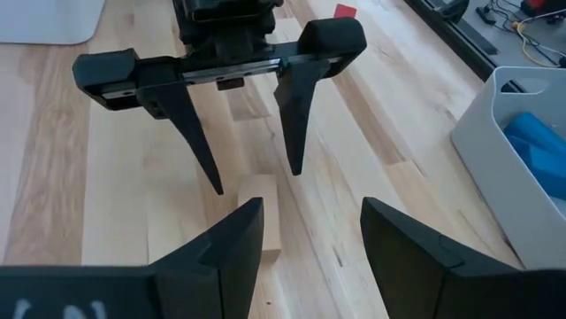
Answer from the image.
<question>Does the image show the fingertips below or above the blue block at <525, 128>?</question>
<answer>In the image, the fingertips are below the blue block at <525, 128>.</answer>
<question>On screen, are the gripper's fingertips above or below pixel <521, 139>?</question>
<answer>In the shot, the gripper's fingertips are below pixel <521, 139>.</answer>
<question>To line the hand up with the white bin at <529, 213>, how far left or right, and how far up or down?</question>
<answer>Slide 19.0 cm to the right and 6.7 cm down.</answer>
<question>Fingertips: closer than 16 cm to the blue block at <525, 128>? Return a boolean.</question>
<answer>False</answer>
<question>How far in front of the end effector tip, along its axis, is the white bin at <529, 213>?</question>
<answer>Still 11.1 cm.</answer>
